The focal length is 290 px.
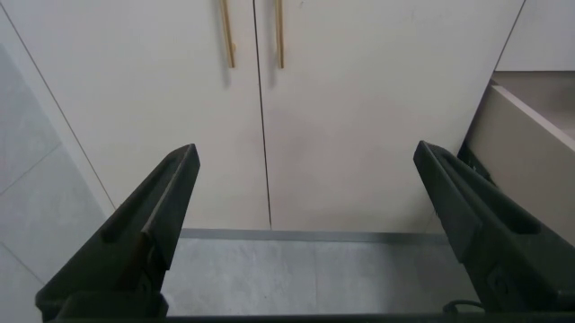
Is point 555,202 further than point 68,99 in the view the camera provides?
No

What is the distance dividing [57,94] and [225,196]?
0.40 m

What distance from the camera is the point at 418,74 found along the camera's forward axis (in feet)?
1.67

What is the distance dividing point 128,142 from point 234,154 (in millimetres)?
229

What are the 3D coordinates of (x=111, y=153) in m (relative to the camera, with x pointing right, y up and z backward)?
(-0.388, 0.023, -0.653)

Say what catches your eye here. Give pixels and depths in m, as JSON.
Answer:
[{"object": "cabinet doors", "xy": [260, 107], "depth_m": 0.566}]

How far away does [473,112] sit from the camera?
54.9 centimetres

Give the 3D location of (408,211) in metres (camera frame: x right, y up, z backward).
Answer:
(0.307, -0.118, -0.733)

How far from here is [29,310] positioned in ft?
1.85

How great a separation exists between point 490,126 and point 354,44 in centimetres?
30.2

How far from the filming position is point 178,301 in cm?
77.4

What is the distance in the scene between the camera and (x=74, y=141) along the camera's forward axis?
2.082 feet

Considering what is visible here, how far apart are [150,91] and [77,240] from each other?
423 mm

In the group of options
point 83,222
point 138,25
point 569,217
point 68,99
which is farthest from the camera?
point 83,222

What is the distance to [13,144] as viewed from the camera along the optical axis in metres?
0.53

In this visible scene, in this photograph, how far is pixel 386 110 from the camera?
21.92 inches

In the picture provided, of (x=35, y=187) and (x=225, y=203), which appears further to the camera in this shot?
(x=225, y=203)

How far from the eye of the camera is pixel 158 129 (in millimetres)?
607
